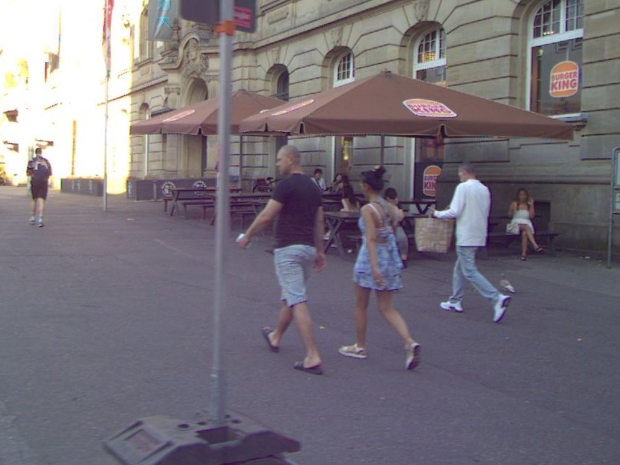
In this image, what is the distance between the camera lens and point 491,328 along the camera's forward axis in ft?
25.3

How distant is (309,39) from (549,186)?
34.4 ft

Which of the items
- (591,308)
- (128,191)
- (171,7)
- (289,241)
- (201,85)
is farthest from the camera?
(201,85)

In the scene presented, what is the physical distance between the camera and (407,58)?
2002 centimetres

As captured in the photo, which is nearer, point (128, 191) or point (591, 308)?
point (591, 308)

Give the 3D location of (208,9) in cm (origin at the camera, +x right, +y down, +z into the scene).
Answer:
(-46, -97, 313)

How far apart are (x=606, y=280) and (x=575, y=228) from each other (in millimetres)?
3492

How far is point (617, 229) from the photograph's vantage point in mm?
14331

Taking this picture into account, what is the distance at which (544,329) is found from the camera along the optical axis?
312 inches

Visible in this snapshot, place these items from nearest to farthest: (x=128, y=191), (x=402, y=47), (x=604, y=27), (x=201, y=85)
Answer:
(x=604, y=27)
(x=402, y=47)
(x=128, y=191)
(x=201, y=85)

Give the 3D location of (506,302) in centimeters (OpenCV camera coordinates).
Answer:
(210, 72, 835)

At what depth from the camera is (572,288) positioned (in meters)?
10.8

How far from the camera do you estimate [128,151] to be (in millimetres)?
39206

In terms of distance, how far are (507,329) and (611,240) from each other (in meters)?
7.66

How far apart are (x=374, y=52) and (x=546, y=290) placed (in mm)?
11754

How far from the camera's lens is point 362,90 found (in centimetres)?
1340

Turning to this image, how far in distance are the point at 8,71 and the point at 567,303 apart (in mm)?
52687

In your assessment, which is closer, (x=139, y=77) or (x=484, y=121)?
(x=484, y=121)

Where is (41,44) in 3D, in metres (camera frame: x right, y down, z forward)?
(-17.54, -11.82, 43.68)

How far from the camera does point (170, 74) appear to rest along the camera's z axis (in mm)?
30998

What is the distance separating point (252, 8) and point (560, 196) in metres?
13.2

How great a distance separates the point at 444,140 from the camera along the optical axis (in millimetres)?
18373

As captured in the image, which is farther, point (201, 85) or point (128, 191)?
point (201, 85)
